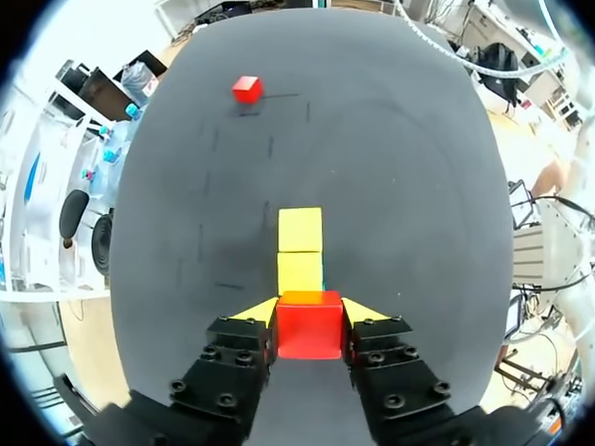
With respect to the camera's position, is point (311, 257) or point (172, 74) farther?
point (172, 74)

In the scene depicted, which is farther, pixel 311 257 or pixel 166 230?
pixel 166 230

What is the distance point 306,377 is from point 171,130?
417mm

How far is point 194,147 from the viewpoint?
10.67 inches

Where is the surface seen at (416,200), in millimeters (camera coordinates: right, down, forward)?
(145, -28, 228)

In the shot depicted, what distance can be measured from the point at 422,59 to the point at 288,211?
42.5 cm

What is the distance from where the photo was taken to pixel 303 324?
98mm

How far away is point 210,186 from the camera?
10.12 inches

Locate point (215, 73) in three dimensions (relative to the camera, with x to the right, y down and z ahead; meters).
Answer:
(-0.159, -0.280, 0.299)

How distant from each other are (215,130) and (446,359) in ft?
1.53

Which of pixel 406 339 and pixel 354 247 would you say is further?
pixel 354 247

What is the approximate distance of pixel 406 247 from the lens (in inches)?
8.69

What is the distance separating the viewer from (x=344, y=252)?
228 millimetres

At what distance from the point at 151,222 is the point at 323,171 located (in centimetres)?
25.6

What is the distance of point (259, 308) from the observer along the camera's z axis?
99mm

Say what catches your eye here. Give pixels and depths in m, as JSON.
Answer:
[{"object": "red cube", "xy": [310, 324], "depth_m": 0.098}]

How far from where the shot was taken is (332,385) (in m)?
0.20

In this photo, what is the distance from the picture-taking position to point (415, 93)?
253mm
